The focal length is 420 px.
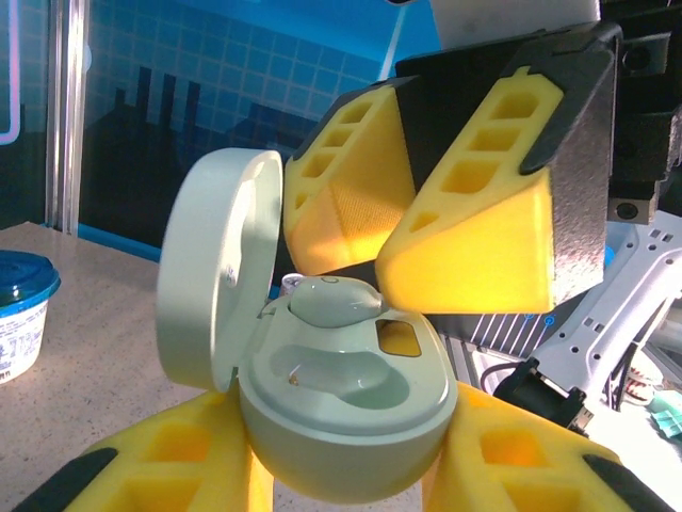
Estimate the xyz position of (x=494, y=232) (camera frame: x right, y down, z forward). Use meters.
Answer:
(0.030, -0.005, 0.082)

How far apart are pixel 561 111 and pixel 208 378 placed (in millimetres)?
87

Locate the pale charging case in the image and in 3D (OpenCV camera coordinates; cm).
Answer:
(341,427), at (0.0, 2.5, 6.1)

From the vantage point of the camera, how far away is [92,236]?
775mm

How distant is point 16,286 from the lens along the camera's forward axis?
38.4 cm

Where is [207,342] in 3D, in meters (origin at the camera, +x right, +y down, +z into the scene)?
(-0.021, 0.014, 0.066)

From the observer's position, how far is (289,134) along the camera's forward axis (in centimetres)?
67.5

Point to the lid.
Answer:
(214, 288)

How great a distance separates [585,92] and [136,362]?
0.52 metres

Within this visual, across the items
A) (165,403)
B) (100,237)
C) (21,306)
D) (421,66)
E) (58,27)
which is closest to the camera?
(421,66)

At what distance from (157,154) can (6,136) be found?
211 mm

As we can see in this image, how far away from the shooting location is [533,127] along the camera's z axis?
3.44 inches

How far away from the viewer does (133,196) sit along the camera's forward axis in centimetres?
75.2

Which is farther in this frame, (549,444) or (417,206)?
(417,206)

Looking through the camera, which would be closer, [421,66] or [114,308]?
[421,66]

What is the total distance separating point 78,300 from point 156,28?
0.43 m

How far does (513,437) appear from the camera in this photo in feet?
0.23

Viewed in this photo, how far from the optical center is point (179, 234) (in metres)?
0.07

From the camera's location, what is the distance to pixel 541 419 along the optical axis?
7.2 centimetres
